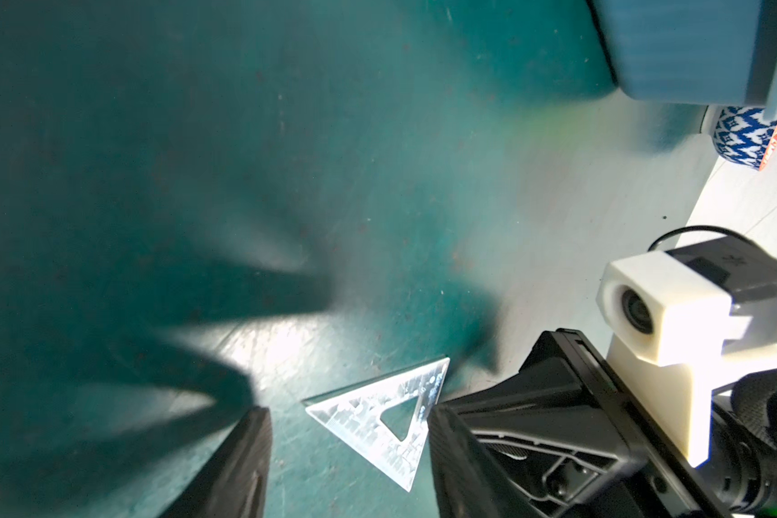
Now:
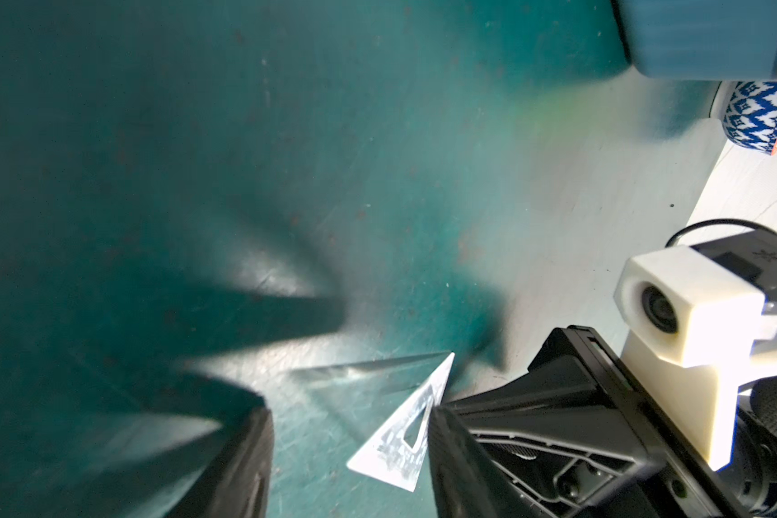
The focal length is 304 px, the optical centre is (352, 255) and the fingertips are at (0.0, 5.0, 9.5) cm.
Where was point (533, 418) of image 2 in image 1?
[521, 418]
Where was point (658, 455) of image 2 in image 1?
[640, 452]
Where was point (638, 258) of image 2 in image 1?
[616, 262]
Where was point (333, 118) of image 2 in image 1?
[338, 143]
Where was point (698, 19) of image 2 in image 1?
[673, 51]
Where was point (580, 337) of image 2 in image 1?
[568, 339]
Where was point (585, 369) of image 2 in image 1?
[571, 370]
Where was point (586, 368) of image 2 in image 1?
[572, 369]
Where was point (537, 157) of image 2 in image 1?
[528, 173]
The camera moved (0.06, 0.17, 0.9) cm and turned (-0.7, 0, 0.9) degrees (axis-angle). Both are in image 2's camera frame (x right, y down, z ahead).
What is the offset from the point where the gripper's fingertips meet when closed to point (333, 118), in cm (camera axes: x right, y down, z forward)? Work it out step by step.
In image 1: (338, 143)
Lens distortion: small
Corrected for the turn = (338, 143) rotated by (0.7, 0, -0.9) degrees = (336, 139)
Parallax in y = 139 − 118 = 21 px
Pixels from centre = 139 − 255 = -116 px
Depth = (focal length × move down − pixels from centre × move ahead) / parallax = (304 × 0.17 − (-116) × 0.9) / 21 = (51.68 − (-104.4)) / 21 = 156.08 / 21 = 7.4 cm
Right of the camera ≈ -0.5 cm
Down from the camera ≈ -3.1 cm
Offset = (right, down, depth) − fingertips = (-0.5, -3.1, 7.4) − (0.0, 5.0, 9.5) = (-0.5, -8.1, -2.1) cm
Would the fingertips close on that exact spot? no
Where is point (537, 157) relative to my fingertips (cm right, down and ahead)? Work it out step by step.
In image 1: (528, 173)
Lens distortion: small
Corrected for the turn = (528, 173) rotated by (0.7, 0, -0.9) degrees = (527, 166)
Parallax in x = 527 − 537 = -10 px
Pixels from centre = 527 − 352 = 175 px
Depth = (focal length × move right − pixels from centre × move ahead) / parallax = (304 × 0.06 − 175 × 0.9) / (-10) = (18.24 − 157.5) / (-10) = -139.26 / (-10) = 13.9 cm
Right of the camera ≈ 8.4 cm
Down from the camera ≈ -4.2 cm
Offset = (right, down, depth) − fingertips = (8.4, -4.2, 13.9) − (0.0, 5.0, 9.5) = (8.4, -9.2, 4.4) cm
Would the fingertips close on that exact spot? no
